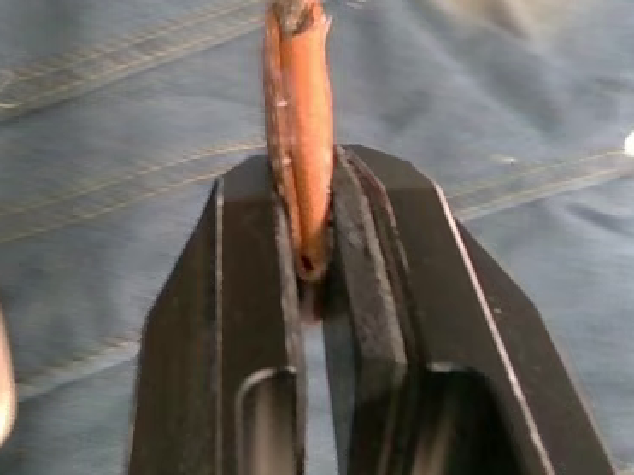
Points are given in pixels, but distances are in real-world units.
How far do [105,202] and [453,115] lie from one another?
0.125m

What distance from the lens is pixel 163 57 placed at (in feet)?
0.578

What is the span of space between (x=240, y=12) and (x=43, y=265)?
98mm

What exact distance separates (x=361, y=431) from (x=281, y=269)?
1.7cm

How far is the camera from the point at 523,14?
0.884 feet

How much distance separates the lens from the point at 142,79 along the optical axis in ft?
0.561

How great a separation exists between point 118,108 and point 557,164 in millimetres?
158

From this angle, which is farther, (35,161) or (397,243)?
(35,161)

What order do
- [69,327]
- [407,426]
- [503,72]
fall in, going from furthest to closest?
[503,72]
[69,327]
[407,426]

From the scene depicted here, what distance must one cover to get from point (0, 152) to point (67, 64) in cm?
2.9

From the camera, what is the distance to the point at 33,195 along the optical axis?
0.489 ft

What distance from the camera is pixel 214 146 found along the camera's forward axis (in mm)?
178

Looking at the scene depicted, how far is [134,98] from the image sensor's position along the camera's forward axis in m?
0.168

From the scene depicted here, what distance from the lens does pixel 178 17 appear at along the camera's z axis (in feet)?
0.600

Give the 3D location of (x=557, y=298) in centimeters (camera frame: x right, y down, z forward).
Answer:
(7.8, 1.9, 23.1)

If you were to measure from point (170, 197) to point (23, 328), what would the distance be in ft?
0.160

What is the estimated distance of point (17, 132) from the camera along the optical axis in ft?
0.497

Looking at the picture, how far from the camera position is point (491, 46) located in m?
0.252

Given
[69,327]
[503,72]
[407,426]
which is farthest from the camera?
[503,72]

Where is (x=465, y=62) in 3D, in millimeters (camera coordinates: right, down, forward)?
(52, -63, 242)

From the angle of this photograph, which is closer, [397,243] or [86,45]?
[397,243]

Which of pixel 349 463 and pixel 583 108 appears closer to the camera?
pixel 349 463

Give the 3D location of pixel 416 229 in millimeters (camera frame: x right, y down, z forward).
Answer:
(10, -1, 73)
